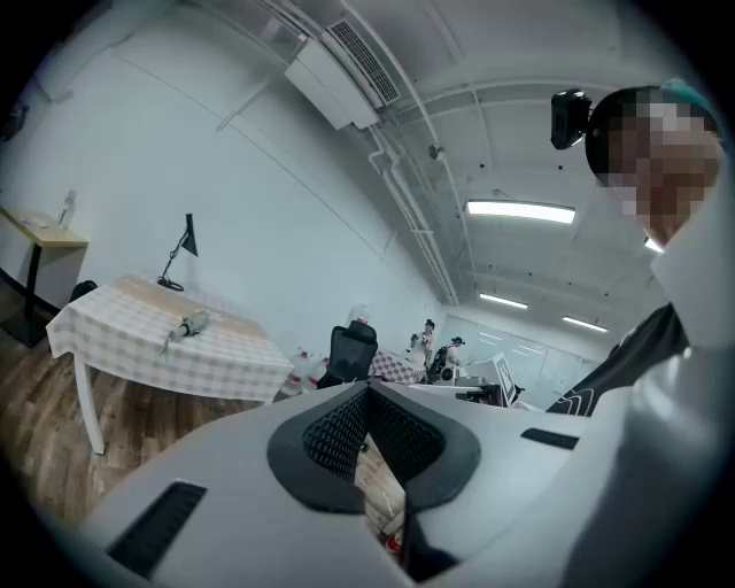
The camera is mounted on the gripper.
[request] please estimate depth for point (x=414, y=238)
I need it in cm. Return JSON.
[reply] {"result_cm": 337.3}
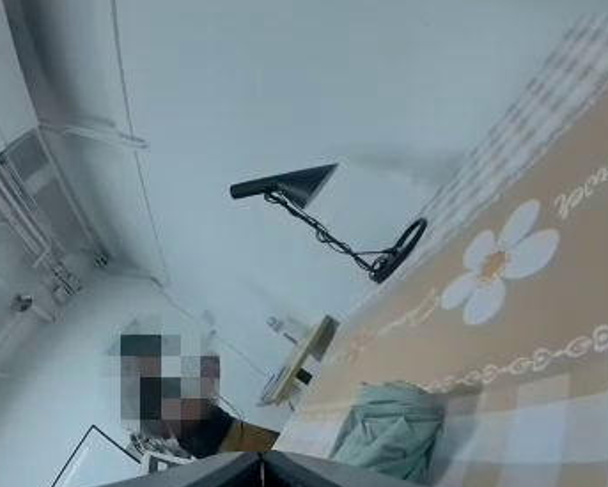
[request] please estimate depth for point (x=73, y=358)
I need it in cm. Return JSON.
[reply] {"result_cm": 191.1}
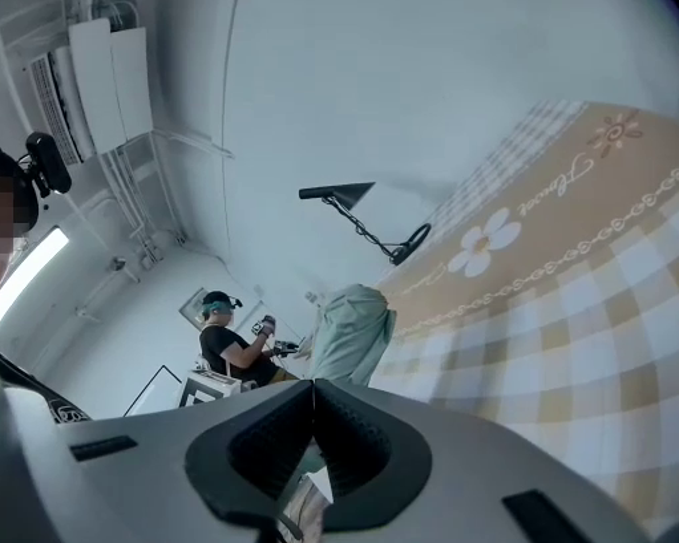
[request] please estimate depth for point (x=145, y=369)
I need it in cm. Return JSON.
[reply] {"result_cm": 160.0}
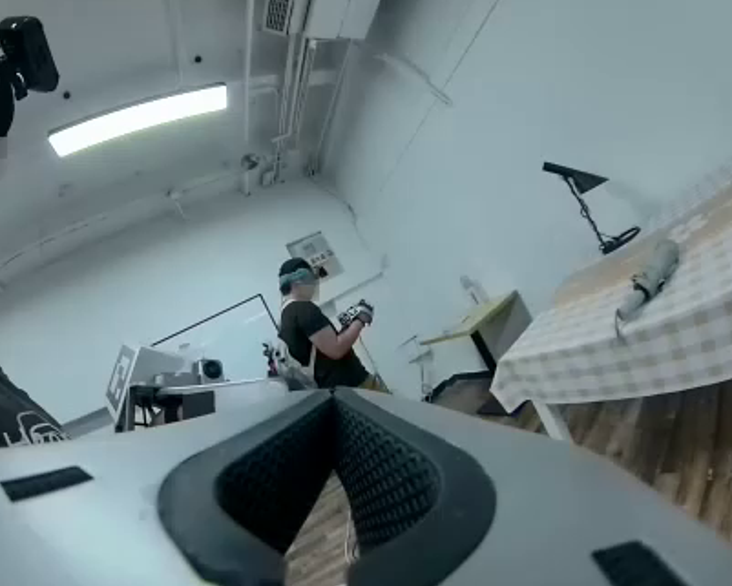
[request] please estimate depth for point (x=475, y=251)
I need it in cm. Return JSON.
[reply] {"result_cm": 210.6}
